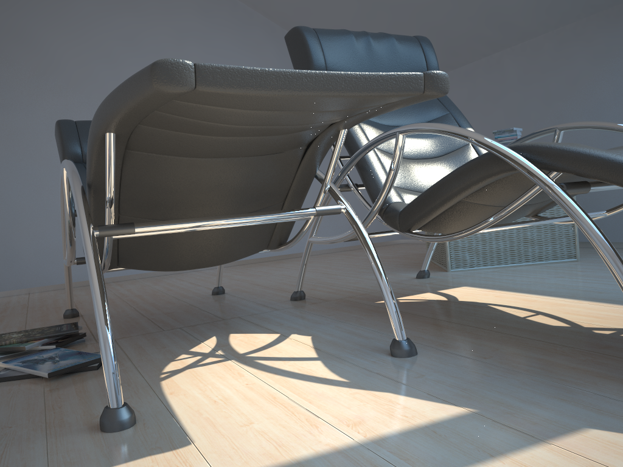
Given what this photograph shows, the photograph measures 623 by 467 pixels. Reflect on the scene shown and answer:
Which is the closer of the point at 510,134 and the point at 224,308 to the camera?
the point at 224,308

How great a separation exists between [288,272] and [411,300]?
5.39 feet

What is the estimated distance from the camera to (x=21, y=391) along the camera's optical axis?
148cm

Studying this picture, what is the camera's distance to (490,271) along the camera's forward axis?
296 cm

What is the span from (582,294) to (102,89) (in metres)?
3.67

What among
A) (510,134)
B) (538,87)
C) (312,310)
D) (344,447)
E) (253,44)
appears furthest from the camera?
(253,44)

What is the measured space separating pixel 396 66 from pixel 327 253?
9.05 feet

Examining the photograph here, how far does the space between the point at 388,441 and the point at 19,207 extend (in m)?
3.79

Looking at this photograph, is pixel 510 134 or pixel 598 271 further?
pixel 510 134

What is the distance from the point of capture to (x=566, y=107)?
368 cm

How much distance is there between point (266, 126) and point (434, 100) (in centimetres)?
152

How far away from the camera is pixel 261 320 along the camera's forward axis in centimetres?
217

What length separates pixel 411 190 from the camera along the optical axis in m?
2.09

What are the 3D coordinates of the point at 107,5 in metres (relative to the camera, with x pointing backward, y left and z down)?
(-4.23, 1.60, -1.79)

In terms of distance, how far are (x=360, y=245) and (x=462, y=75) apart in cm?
182

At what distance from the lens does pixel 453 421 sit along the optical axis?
1.03 meters

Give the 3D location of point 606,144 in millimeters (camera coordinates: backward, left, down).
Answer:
(-3455, -1891, -571)

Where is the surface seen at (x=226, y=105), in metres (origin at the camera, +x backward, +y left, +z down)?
(-1.02, 0.16, -0.24)

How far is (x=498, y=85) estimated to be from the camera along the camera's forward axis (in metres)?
4.19

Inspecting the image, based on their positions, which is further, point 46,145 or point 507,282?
point 46,145

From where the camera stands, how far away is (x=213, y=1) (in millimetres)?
4615

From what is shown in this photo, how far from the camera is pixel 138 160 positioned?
4.78 feet

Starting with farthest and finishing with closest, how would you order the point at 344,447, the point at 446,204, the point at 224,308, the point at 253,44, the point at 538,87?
the point at 253,44 > the point at 538,87 > the point at 224,308 > the point at 446,204 > the point at 344,447
